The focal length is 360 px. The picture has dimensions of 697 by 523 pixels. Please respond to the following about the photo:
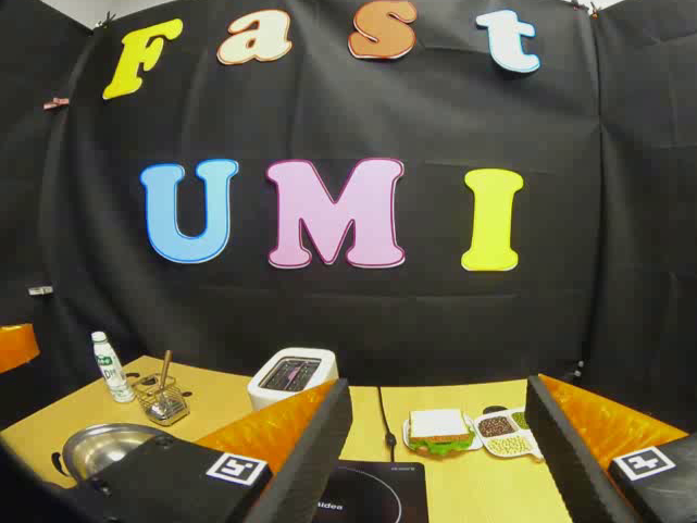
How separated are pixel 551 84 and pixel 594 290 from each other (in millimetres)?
734

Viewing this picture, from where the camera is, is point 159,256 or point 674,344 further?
point 159,256

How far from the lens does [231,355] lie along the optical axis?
1027 mm

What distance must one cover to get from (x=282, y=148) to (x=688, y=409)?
132.2 cm

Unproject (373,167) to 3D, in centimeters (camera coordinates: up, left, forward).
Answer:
(27.4, -5.9, 88.2)

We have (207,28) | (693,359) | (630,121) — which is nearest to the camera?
(693,359)

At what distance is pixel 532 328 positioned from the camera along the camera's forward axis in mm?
912

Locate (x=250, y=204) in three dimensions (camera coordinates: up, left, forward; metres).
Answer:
(0.169, 0.278, 0.942)

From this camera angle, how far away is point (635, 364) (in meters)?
0.675

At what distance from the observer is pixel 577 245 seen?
85.3 cm

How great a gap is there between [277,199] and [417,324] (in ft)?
1.772

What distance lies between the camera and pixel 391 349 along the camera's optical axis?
96.5 cm

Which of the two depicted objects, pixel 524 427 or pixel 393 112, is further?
pixel 393 112

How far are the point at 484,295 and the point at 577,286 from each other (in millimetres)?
302

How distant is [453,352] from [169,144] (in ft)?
3.609

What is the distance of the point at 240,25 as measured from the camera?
0.850 meters

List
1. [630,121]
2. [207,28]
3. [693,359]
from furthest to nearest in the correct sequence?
[207,28] → [630,121] → [693,359]

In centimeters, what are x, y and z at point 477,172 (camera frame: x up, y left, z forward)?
(26.7, -33.6, 84.9)

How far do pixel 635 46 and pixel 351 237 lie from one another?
1.033 m

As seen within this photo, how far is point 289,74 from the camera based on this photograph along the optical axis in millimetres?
866

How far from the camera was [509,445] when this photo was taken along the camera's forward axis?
483 millimetres

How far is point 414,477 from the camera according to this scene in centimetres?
42.1

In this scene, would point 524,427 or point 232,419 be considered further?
point 232,419
